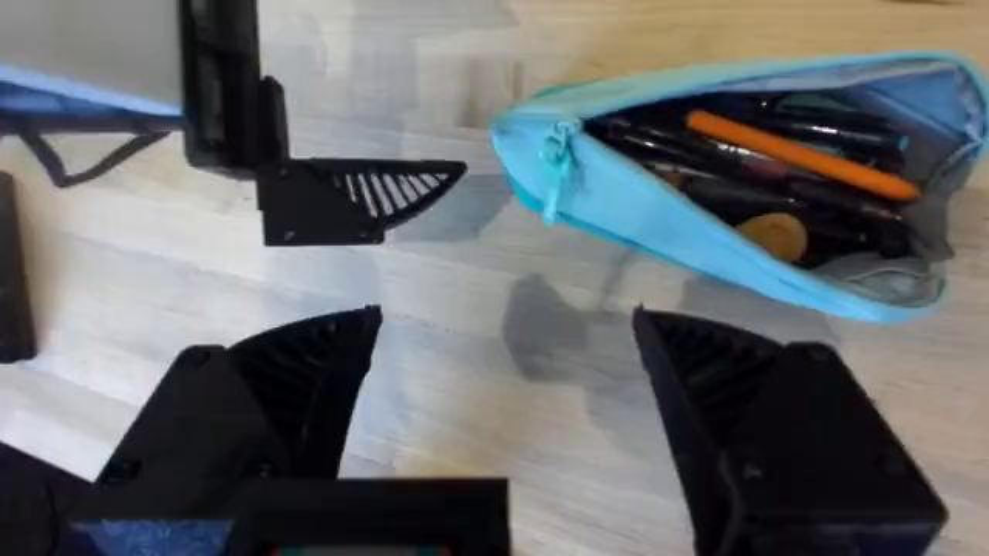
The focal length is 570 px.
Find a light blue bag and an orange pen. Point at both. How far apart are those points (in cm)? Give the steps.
Light blue bag: at (578, 183), depth ≈ 29.5 cm
Orange pen: at (884, 184), depth ≈ 26.9 cm
Offset in the image plane ≈ 14.3 cm
Depth offset = 29.5 − 26.9 = 2.6 cm
Straight-line distance = √(offset in the image plane² + depth offset²) = √(14.3² + 2.6²) = 14.5 cm
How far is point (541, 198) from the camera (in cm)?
33.8
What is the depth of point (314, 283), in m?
0.43
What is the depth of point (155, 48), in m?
0.24
